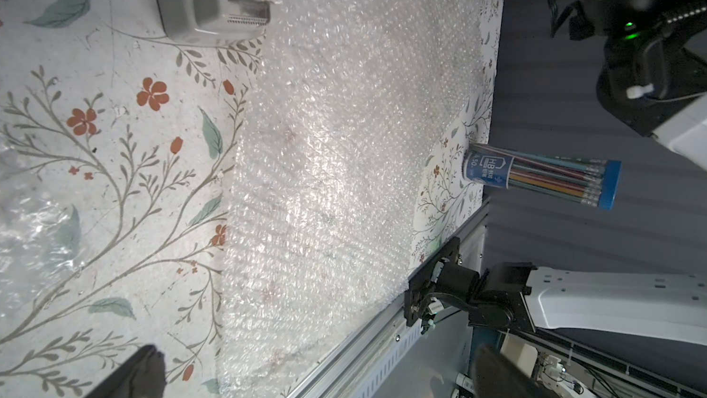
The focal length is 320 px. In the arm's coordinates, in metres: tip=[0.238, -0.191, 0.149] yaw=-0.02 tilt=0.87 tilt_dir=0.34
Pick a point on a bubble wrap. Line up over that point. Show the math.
Bubble wrap: pixel (373, 60)
Where the gripper would land: (143, 241)
Offset right in the image ≈ 0.226 m
Offset up in the image ≈ 0.116 m
Image right, in the arm's axes = (cos(yaw), sin(yaw)) = (cos(-0.02), sin(-0.02)) = (1.000, -0.020)
Image up, in the arm's axes = (-sin(yaw), cos(yaw)) = (0.020, 1.000)
Move = offset right × image right + offset up × image up = 0.226 × (1.000, -0.020) + 0.116 × (0.020, 1.000) = (0.228, 0.111) m
New position = tip + move = (0.238, -0.191) + (0.228, 0.111) = (0.466, -0.080) m
Distance to move = √(0.228² + 0.111²) = 0.254 m
Lined up already (within 0.02 m)? 0.254 ≥ 0.02, so no
